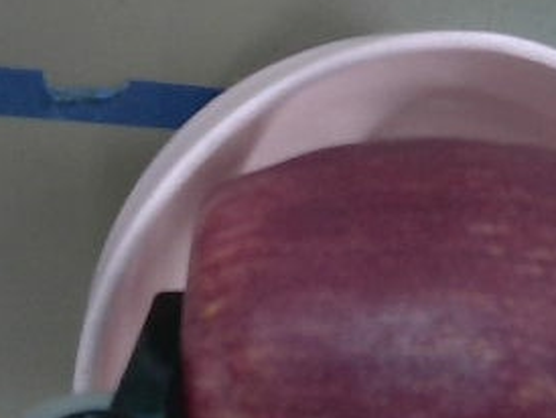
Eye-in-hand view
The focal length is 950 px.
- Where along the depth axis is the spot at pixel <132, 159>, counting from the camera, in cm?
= 19.8
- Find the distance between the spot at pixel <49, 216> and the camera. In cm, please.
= 19.7
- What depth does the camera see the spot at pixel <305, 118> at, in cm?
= 18.5
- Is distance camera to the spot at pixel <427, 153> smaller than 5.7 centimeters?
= no
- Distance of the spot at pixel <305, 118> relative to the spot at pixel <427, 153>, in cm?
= 4.7
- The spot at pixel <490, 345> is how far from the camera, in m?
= 0.125
